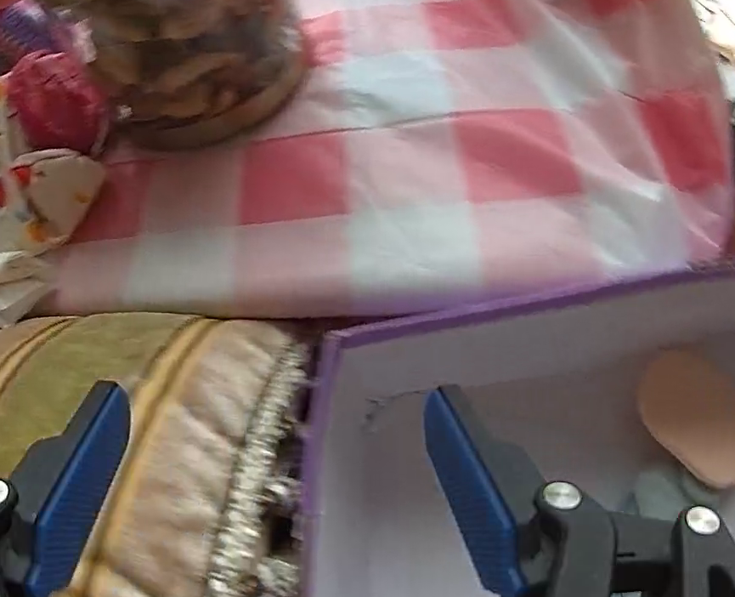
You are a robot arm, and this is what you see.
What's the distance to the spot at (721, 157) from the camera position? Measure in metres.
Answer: around 0.234 metres
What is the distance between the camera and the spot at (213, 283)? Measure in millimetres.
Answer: around 236 millimetres
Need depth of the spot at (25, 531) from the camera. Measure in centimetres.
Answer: around 6.3 centimetres
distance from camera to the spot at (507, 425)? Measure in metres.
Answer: around 0.289 metres
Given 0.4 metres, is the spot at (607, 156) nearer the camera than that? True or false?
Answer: true
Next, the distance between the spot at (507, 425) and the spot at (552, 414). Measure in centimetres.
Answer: around 2.8 centimetres
